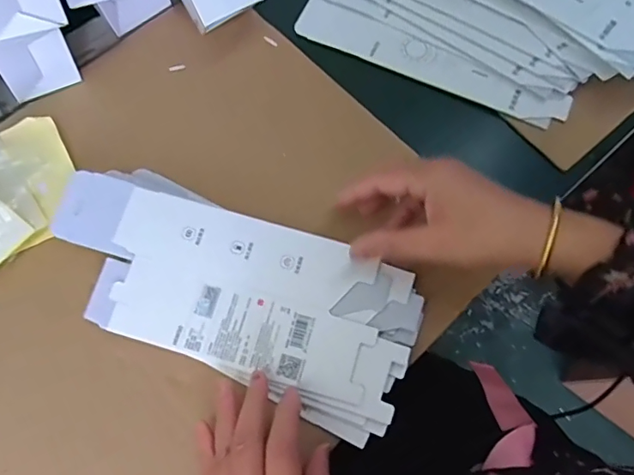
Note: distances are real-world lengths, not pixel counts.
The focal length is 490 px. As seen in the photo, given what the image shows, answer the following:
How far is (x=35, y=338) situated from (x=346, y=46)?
390mm

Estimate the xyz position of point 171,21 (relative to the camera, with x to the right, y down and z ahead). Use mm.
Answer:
(-144, -213, 481)

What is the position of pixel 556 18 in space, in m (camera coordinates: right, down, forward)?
(0.228, -0.209, 0.471)

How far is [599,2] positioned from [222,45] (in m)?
0.361

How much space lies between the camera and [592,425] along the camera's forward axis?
3.599ft

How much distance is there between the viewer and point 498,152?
47.9 cm

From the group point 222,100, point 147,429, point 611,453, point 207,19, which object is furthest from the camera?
point 611,453

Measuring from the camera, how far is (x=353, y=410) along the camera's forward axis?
36.8 centimetres

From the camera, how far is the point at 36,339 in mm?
388

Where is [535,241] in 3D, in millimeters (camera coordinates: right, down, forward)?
(142, 3, 317)

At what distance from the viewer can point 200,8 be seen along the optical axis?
0.428 m

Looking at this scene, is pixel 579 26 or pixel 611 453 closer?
pixel 579 26

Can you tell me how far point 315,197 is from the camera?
0.476m

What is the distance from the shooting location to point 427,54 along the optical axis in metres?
0.491

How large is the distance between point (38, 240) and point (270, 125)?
9.03 inches

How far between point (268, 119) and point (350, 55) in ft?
0.357

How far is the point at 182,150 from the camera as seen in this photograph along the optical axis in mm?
472

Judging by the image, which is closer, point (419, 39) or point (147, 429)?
point (147, 429)

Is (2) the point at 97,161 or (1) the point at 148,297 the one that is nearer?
(1) the point at 148,297

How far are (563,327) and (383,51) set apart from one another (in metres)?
0.309

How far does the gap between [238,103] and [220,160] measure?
58 millimetres

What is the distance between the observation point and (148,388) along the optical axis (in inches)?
15.07

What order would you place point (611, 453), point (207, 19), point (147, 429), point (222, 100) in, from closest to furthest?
point (147, 429), point (207, 19), point (222, 100), point (611, 453)
